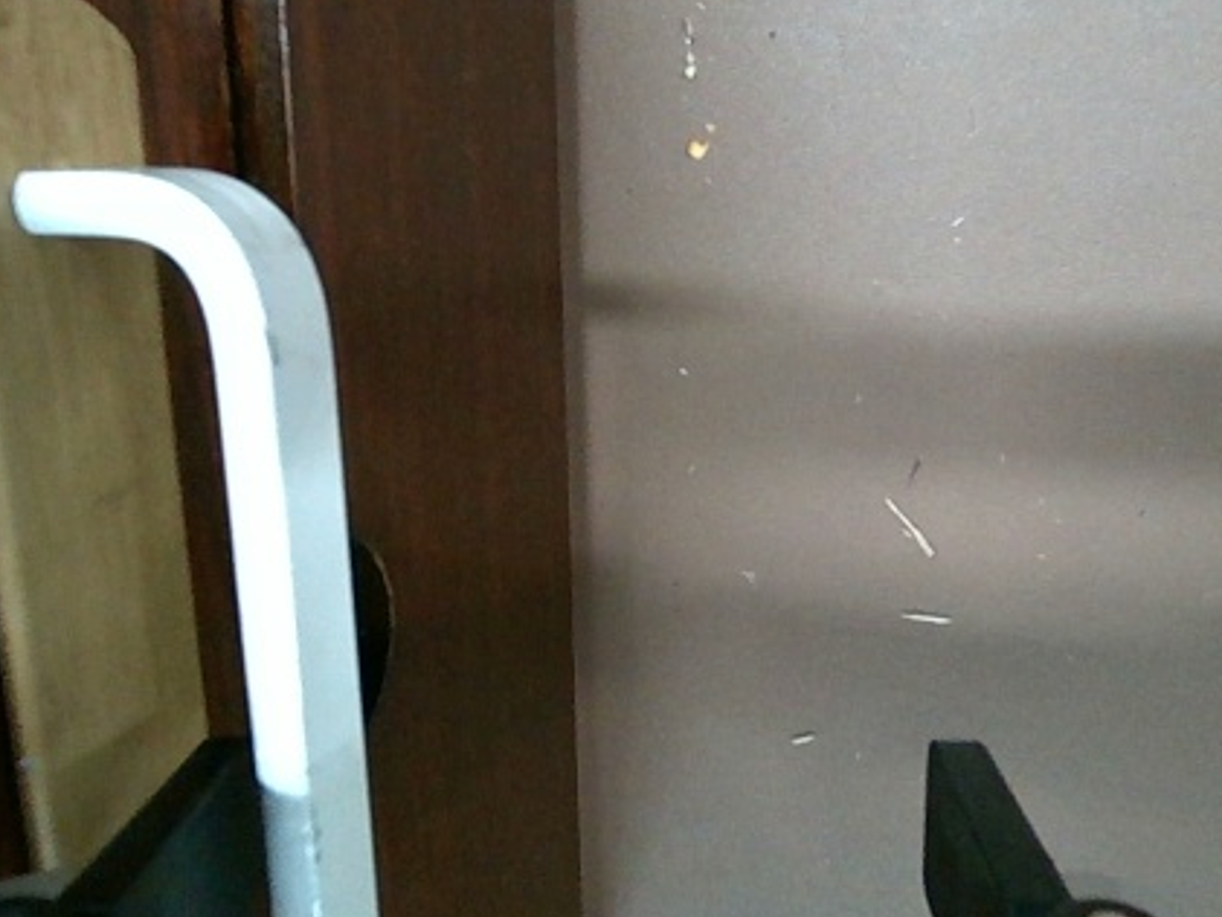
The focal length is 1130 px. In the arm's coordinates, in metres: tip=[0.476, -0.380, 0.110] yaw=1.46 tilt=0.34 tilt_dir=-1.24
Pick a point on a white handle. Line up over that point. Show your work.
White handle: at (245, 259)
Where the gripper would land: (775, 490)
Gap right in the picture ~ -0.025 m
Gap up in the picture ~ 0.080 m
Picture right, in the arm's axes = (cos(yaw), sin(yaw)) = (cos(1.46), sin(1.46)) = (0.111, 0.994)
Picture up, in the arm's axes = (-sin(yaw), cos(yaw)) = (-0.994, 0.111)
Move = gap right * picture right + gap up * picture up = -0.025 * (0.111, 0.994) + 0.080 * (-0.994, 0.111) = (-0.082, -0.016) m
Goal = tip + move = (0.476, -0.380) + (-0.082, -0.016) = (0.394, -0.396) m
Distance to move = sqrt((-0.082)**2 + (-0.016)**2) = 0.084 m
Lined up already (within 0.02 m)? 0.084 >= 0.02, so no
